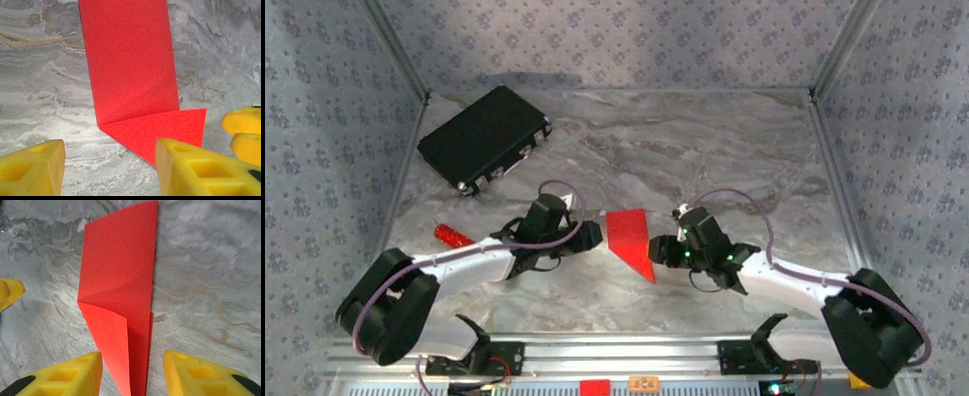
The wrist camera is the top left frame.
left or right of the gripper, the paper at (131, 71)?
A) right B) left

A) right

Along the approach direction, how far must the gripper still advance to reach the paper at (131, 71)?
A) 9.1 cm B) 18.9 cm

A) 9.1 cm

